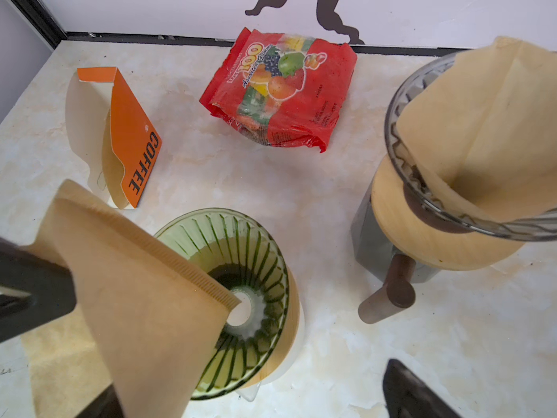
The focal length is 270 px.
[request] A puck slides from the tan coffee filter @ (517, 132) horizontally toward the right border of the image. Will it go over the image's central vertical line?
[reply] no
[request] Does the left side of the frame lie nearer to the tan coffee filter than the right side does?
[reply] no
